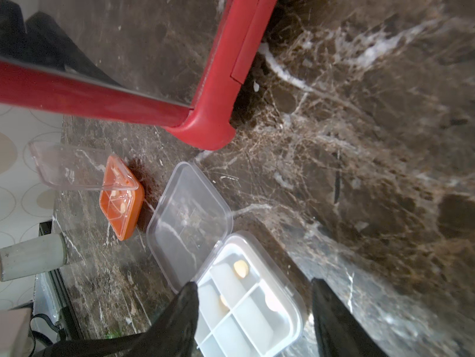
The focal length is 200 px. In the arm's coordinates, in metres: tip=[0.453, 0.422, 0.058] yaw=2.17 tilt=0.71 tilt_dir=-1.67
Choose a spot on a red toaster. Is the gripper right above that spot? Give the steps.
Red toaster: at (214, 92)
Spot straight below the gripper: (289, 261)
Offset right in the picture ~ -0.026 m
Offset up in the picture ~ 0.092 m
Picture right, in the arm's axes = (cos(yaw), sin(yaw)) = (cos(2.17), sin(2.17)) = (-0.564, 0.826)
Picture up, in the arm's axes = (-sin(yaw), cos(yaw)) = (-0.826, -0.564)
Move = offset right * picture right + offset up * picture up = -0.026 * (-0.564, 0.826) + 0.092 * (-0.826, -0.564) = (-0.061, -0.073) m
New position = tip + move = (0.453, 0.422) + (-0.061, -0.073) = (0.392, 0.349) m
Length of the move = sqrt((-0.061)**2 + (-0.073)**2) = 0.095 m
Lined up (within 0.02 m)? 0.095 >= 0.02, so no
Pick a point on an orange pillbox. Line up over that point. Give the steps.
Orange pillbox: at (121, 201)
Spot straight below the gripper: (289, 261)
Offset right in the picture ~ -0.184 m
Offset up in the picture ~ 0.023 m
Picture right, in the arm's axes = (cos(yaw), sin(yaw)) = (cos(2.17), sin(2.17)) = (-0.564, 0.826)
Picture up, in the arm's axes = (-sin(yaw), cos(yaw)) = (-0.826, -0.564)
Move = offset right * picture right + offset up * picture up = -0.184 * (-0.564, 0.826) + 0.023 * (-0.826, -0.564) = (0.085, -0.165) m
New position = tip + move = (0.453, 0.422) + (0.085, -0.165) = (0.538, 0.257) m
Length of the move = sqrt(0.085**2 + (-0.165)**2) = 0.186 m
Lined up already (within 0.02 m)? 0.186 >= 0.02, so no
